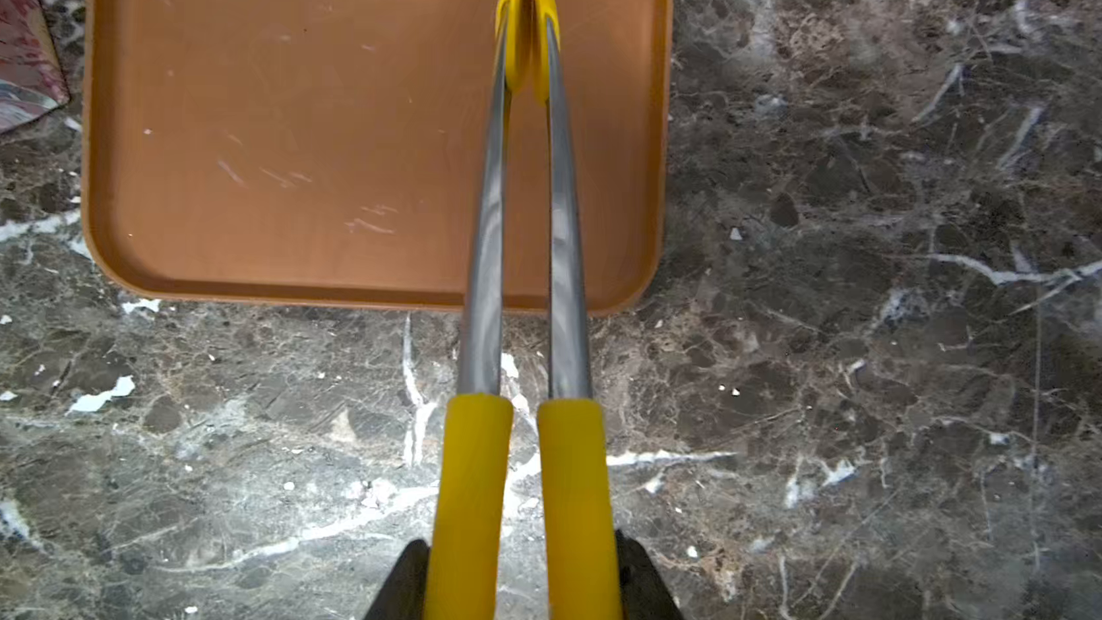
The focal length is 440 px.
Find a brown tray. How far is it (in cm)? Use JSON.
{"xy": [292, 21], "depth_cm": 21.6}
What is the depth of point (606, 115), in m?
0.230
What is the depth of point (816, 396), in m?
0.242
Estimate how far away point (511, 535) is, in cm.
22.9
